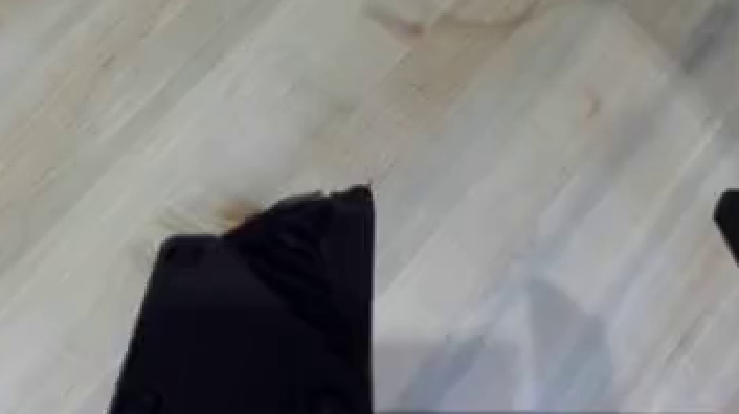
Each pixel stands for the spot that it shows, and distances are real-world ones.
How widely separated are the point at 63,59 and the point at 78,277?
0.147 metres

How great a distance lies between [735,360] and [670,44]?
210mm

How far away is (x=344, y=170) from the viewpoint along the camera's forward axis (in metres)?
0.491

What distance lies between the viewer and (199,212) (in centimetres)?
48.2

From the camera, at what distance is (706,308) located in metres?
0.477

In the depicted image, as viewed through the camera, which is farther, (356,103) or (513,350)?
(356,103)

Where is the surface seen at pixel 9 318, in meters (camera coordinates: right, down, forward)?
(-0.216, 0.066, 0.464)

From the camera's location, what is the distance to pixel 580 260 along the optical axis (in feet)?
1.580

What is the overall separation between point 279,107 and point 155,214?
10.4 centimetres

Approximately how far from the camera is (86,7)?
0.512 metres

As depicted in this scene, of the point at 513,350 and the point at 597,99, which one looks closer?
the point at 513,350

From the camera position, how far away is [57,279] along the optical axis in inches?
18.51

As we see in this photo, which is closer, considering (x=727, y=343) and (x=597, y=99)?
(x=727, y=343)

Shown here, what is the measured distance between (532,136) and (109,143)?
275 millimetres

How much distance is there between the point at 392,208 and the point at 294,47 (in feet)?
0.425

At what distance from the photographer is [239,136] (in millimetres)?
494

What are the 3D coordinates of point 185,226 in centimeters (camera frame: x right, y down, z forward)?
(-11.5, 1.2, 47.9)

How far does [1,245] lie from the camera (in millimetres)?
474

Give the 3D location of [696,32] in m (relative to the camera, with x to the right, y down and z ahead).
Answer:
(0.226, -0.121, 0.520)

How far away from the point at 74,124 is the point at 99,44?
5.8 cm

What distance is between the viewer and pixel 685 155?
1.638ft
